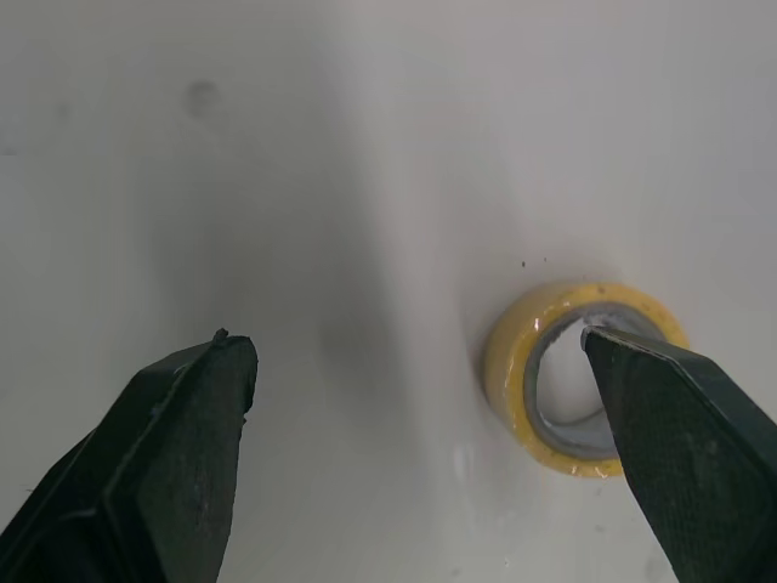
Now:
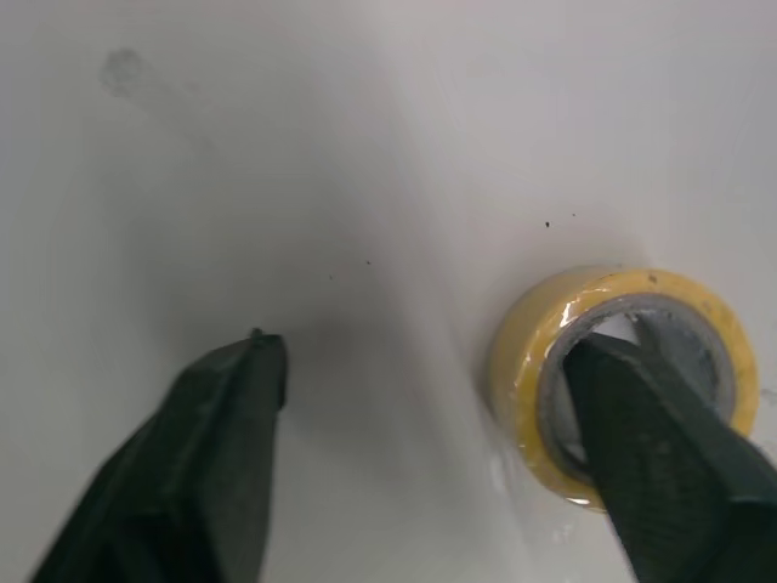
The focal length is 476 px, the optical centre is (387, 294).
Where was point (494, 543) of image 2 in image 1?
[451, 515]
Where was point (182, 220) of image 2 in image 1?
[230, 214]
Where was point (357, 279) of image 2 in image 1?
[365, 281]
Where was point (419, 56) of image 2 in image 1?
[438, 108]
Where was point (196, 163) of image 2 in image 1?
[247, 169]
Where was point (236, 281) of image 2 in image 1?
[266, 269]
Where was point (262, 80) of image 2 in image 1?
[311, 111]
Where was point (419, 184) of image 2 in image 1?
[425, 209]
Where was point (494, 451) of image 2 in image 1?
[460, 437]
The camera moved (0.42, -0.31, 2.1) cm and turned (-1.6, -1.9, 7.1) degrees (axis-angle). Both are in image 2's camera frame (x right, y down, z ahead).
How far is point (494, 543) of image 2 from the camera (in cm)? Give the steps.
In image 1: (451, 515)
Lens distortion: small
Without the rotation = (451, 515) rotated by (1.6, 1.9, -7.1) degrees = (492, 490)
Disparity in y = 490 - 543 = -53 px
Pixels from centre = 490 - 294 = 196 px
Depth = (focal length * move down - pixels from centre * move ahead) / disparity = (476 * (-0.31) - 196 * 2.1) / (-53) = (-147.56 - 411.6) / (-53) = -559.16 / (-53) = 10.6 cm
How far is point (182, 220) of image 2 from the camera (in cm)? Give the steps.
In image 1: (230, 214)
Lens distortion: small
Without the rotation = (230, 214) rotated by (1.6, 1.9, -7.1) degrees = (237, 220)
Disparity in x = 237 - 182 = 55 px
Pixels from centre = 237 - 387 = -150 px
Depth = (focal length * move right - pixels from centre * move ahead) / disparity = (476 * 0.42 - (-150) * 2.1) / 55 = (199.92 - (-315)) / 55 = 514.92 / 55 = 9.4 cm
